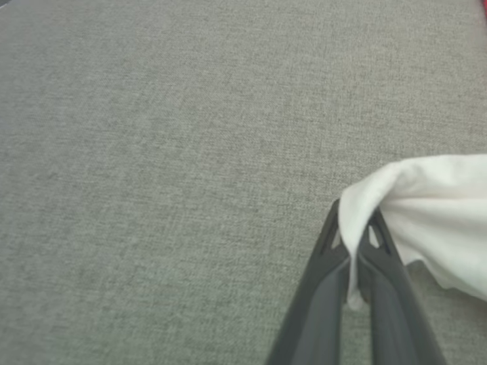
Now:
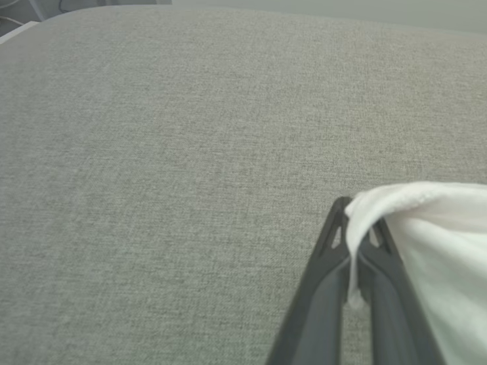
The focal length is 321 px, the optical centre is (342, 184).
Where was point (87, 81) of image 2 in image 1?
[143, 10]
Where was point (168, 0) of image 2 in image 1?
out of view
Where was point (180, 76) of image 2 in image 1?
[240, 9]
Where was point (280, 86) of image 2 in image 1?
[346, 24]
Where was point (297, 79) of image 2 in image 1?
[364, 18]
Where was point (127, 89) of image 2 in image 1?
[185, 19]
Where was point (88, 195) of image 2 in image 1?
[151, 119]
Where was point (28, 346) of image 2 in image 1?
[95, 265]
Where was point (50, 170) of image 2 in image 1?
[110, 93]
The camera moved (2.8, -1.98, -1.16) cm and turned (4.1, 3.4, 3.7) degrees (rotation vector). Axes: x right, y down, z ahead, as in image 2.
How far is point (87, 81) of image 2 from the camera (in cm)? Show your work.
Same point in image 1: (143, 10)
Lens distortion: too large to triangulate
Depth by eye ≈ 22.4 cm
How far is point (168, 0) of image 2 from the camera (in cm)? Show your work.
Same point in image 1: out of view, so can't triangulate
Depth by eye ≈ 56.6 cm
